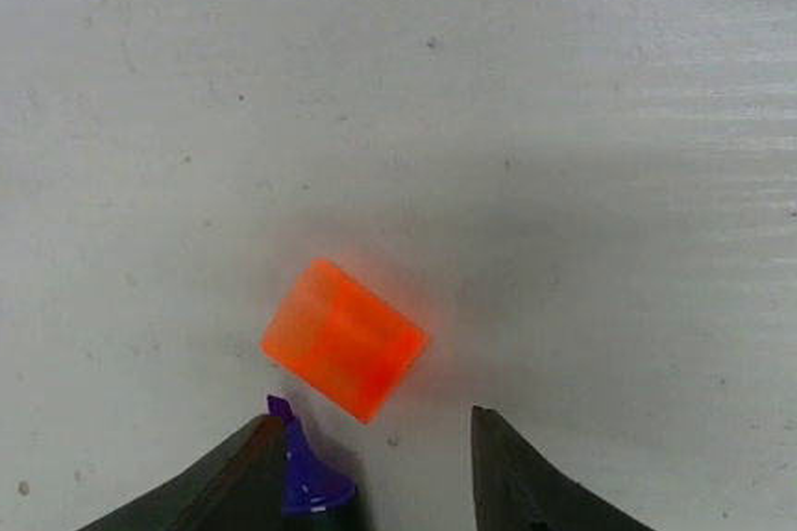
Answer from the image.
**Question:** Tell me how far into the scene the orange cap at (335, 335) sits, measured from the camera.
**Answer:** 161mm

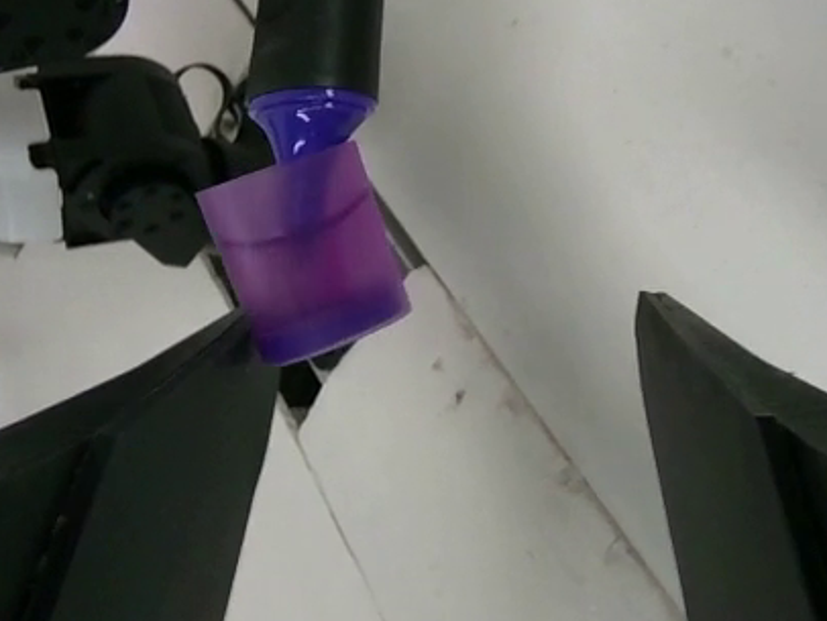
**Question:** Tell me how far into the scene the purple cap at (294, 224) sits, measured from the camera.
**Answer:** 127mm

